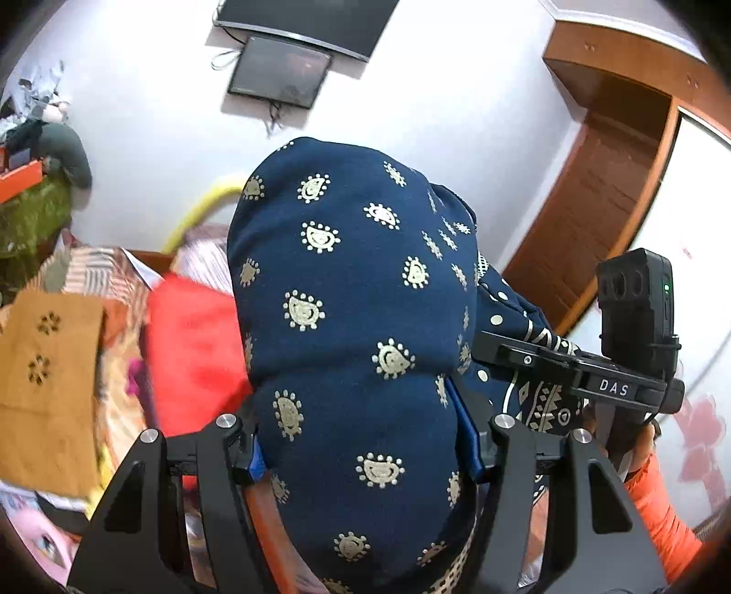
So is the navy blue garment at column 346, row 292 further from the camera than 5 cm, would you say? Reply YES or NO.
YES
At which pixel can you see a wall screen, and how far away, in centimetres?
column 279, row 69, 83 cm
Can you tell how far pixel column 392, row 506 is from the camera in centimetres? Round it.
7 cm
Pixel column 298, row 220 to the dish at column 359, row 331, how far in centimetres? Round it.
Can't see any dish
